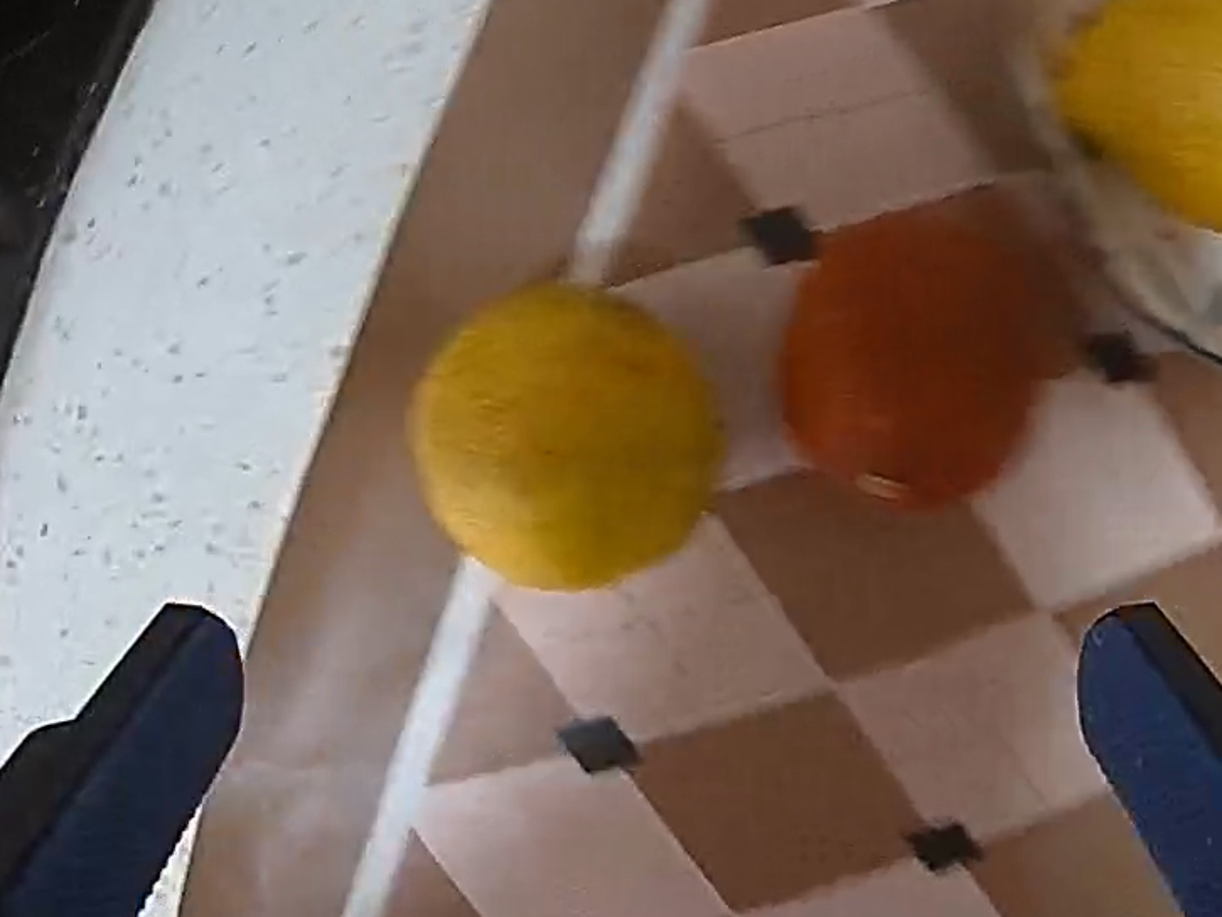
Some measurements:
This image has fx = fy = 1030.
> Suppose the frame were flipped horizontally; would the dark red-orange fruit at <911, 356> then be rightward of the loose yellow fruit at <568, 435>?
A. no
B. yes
A
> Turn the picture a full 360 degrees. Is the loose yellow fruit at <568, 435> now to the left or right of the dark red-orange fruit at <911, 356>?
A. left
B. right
A
